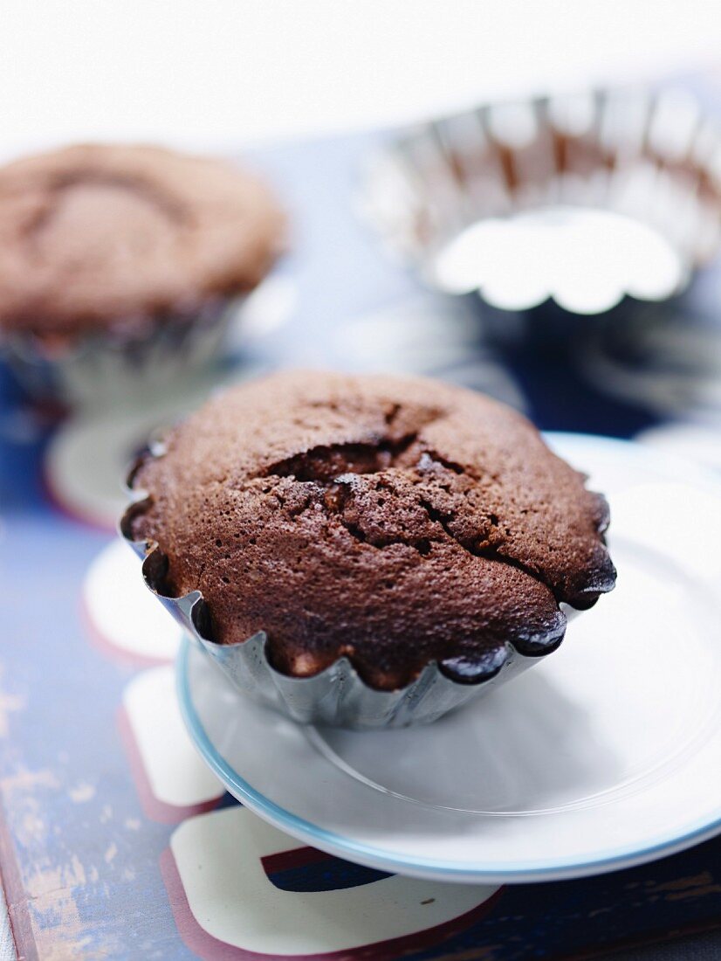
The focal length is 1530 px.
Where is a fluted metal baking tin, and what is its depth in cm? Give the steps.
Position in the image: (327, 684)
Edges: (120, 530), (446, 711)
Size in pixels = √((446 - 120)² + (711 - 530)²) = 373 px
Real size ≈ 6.0 cm
Distance from the camera = focal length × real size / size in pixels = 1530 × 6.0 / 373 = 24.6 cm
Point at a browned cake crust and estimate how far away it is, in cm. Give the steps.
Position in the image: (374, 526)
Edges: (136, 487), (608, 560)
Size in pixels = √((608 - 136)² + (560 - 487)²) = 478 px
Real size ≈ 8.0 cm
Distance from the camera = focal length × real size / size in pixels = 1530 × 8.0 / 478 = 25.6 cm
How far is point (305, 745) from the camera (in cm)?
25.5
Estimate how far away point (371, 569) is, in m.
0.247
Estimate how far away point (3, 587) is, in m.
0.320
